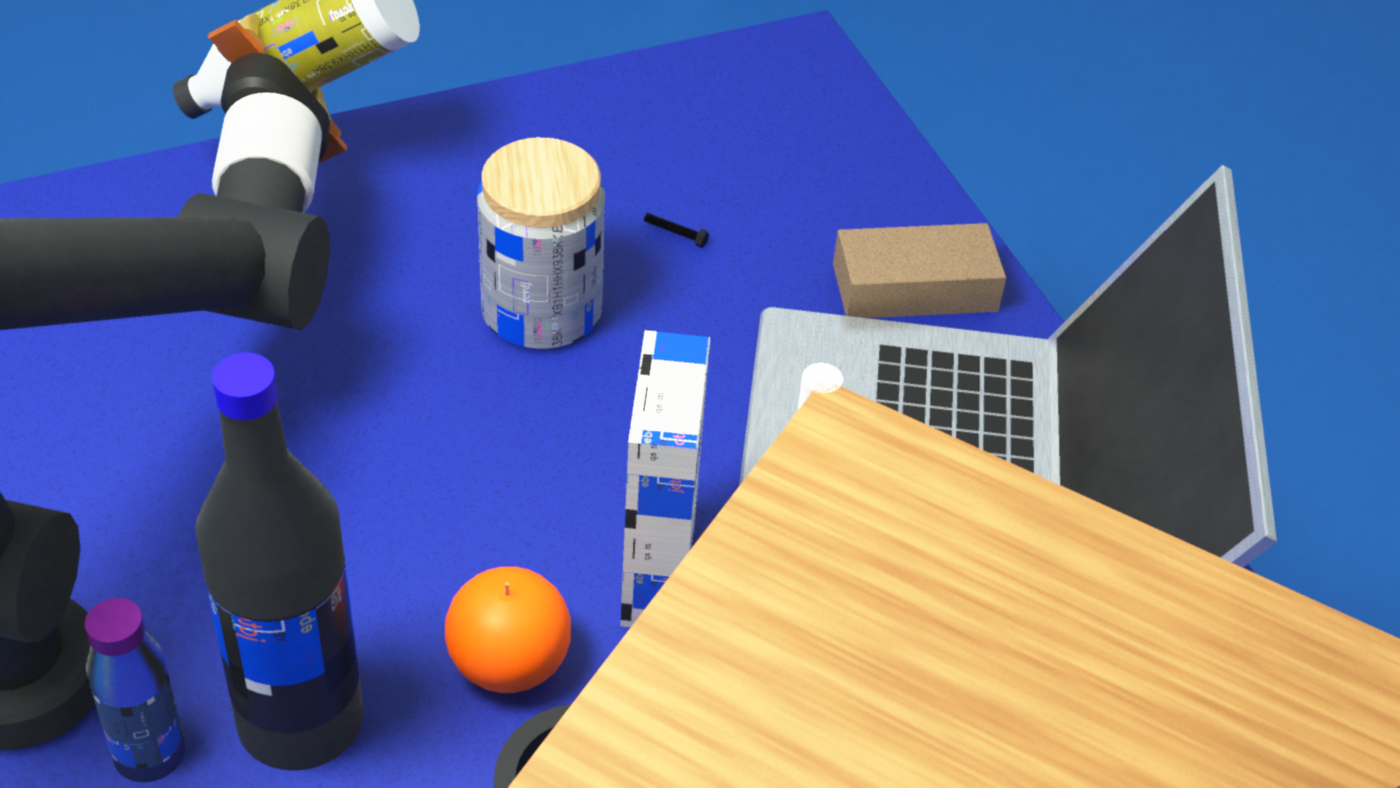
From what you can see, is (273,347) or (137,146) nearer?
(273,347)

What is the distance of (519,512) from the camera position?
4.263 feet

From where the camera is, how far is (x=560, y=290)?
135.8cm

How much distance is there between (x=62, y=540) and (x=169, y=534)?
0.558 ft

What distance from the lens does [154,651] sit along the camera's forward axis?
1.085m

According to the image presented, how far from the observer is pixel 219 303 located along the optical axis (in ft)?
3.930

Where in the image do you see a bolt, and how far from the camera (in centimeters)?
(678, 229), 148.8 centimeters

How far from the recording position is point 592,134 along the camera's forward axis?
1.573 metres

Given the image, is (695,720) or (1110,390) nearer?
(695,720)

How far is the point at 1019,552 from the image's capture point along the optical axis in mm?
512

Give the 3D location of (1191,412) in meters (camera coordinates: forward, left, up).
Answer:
(1.199, -0.303, -0.011)

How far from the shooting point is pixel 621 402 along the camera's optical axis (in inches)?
54.06

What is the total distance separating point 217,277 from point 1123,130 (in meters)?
1.909

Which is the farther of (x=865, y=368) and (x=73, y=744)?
(x=865, y=368)

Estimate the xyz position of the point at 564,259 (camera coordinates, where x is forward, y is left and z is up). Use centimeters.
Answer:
(133.8, 9.3, 9.3)

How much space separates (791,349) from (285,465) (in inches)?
19.33

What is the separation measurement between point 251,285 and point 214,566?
0.250 meters

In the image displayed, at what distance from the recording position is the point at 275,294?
4.033 feet
